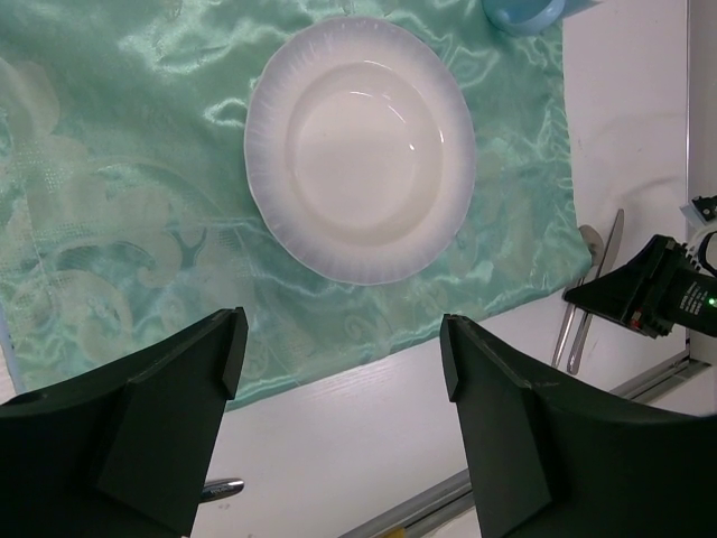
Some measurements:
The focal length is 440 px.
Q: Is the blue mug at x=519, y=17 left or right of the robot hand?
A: Right
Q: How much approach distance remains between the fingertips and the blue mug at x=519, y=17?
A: 35cm
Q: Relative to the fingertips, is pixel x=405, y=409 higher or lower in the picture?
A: Lower
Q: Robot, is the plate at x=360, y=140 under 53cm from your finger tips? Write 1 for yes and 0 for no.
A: 1
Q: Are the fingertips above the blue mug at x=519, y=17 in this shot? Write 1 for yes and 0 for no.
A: 0
